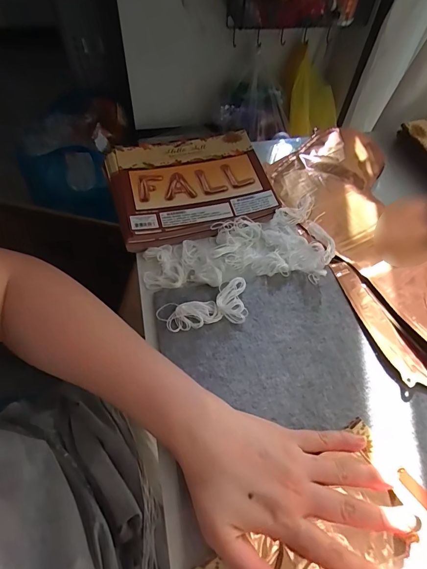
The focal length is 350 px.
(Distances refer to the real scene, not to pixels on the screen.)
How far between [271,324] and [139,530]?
0.34 metres

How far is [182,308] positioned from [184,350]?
1.81 inches

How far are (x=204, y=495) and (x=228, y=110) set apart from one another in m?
0.97

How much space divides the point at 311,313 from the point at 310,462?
154mm

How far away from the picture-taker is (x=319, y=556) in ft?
0.85

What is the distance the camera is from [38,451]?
425 millimetres

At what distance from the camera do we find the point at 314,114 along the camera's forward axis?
1.18 m

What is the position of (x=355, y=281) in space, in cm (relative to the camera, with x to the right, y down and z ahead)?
(16.7, -0.3, 40.9)

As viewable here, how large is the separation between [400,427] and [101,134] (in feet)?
3.41

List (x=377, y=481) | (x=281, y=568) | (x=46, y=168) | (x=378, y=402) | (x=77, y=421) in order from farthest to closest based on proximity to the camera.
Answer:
(x=46, y=168), (x=77, y=421), (x=378, y=402), (x=377, y=481), (x=281, y=568)

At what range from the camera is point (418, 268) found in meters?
0.42

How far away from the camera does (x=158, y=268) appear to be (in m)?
0.41

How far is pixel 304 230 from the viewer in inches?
18.23

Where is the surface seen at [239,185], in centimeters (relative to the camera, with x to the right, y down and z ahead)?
(3.6, -13.5, 47.4)

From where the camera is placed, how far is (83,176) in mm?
1047

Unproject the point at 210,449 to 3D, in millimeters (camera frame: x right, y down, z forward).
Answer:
(-2, 128, 270)

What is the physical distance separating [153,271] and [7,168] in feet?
3.29

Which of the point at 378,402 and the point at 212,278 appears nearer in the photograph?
the point at 378,402

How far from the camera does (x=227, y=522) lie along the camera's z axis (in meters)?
0.26

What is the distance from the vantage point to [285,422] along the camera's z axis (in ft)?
1.05

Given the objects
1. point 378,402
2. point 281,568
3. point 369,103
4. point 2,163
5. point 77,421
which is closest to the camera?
point 281,568

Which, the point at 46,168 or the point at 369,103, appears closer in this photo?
the point at 369,103

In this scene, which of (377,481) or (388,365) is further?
(388,365)
